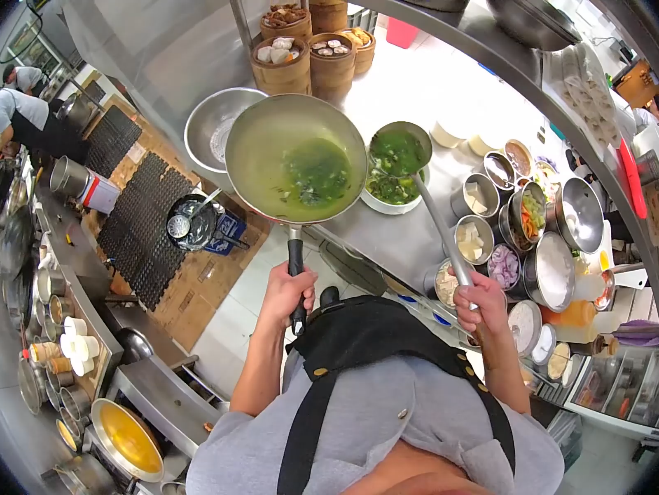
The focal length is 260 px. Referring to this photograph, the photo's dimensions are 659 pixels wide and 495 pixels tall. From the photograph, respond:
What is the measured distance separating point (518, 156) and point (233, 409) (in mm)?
986

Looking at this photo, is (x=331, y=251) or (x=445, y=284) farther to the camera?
(x=331, y=251)

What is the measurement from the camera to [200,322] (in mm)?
1376

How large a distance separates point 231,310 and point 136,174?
1.284 meters

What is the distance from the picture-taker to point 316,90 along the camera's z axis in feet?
2.112

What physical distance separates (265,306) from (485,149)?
0.729 m

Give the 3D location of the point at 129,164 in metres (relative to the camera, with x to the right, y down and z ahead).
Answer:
(-1.628, -0.659, 1.517)

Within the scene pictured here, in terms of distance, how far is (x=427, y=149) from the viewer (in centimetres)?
48.0

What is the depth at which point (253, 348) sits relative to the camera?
0.367 m

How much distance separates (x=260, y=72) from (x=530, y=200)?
2.488 ft

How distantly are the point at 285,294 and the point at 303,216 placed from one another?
192 mm

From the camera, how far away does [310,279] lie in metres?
0.396

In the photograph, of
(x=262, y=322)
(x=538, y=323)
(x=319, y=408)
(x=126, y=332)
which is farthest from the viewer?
(x=126, y=332)

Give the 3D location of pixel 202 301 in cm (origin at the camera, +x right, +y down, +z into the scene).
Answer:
(-76.4, 32.9, 138.3)

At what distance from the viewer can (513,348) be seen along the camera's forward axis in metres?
0.300

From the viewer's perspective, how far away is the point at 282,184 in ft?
1.733

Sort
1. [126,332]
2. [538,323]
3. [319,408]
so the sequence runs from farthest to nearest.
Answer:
1. [126,332]
2. [538,323]
3. [319,408]

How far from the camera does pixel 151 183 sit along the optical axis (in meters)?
1.464

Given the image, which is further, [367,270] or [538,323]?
[367,270]

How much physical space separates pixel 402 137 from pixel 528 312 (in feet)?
1.933

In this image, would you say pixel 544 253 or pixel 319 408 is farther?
pixel 544 253

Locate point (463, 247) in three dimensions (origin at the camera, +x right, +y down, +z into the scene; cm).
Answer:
(35.1, 0.1, 60.2)

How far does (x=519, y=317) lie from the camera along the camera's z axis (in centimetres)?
54.7
